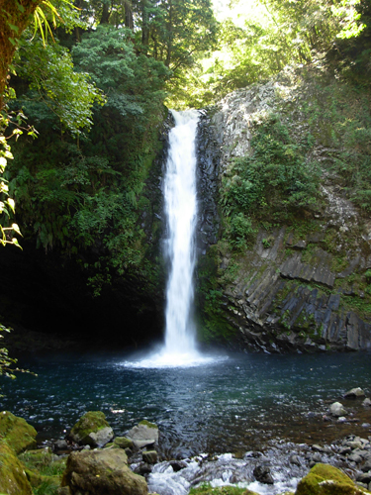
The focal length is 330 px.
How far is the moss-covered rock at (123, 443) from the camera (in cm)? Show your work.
Edges: (113, 439), (133, 445)
True size: about 30.3 cm
Size in the image = sqrt((133 - 113)^2 + (445 - 439)^2) = 21 px
Depth = focal length * true size / size in the image = 330 * 30.3 / 21 = 476.1 cm
